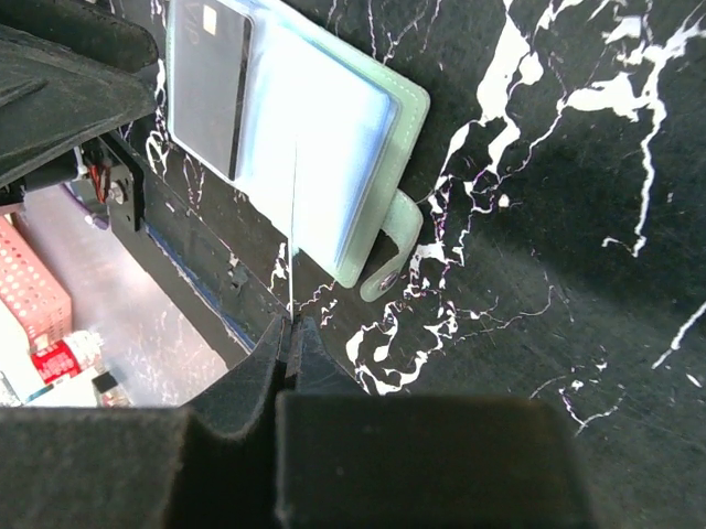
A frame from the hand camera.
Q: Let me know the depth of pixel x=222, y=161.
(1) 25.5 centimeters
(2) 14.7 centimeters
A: (1)
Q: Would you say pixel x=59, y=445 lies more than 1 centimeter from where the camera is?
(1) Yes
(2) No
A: (1)
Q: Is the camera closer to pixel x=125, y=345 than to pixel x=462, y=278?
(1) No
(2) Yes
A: (1)
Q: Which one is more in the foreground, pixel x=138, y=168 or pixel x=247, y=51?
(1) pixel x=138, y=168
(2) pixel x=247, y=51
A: (2)
